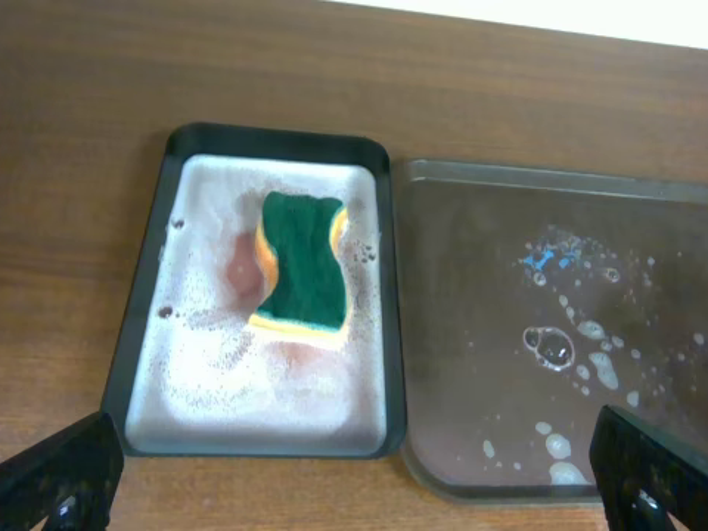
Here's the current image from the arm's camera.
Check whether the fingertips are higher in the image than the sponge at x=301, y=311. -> No.
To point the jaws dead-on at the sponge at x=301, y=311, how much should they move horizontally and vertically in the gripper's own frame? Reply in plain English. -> It's 1.6 in left and 4.2 in down.
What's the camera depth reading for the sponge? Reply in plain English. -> Its depth is about 13.3 in.
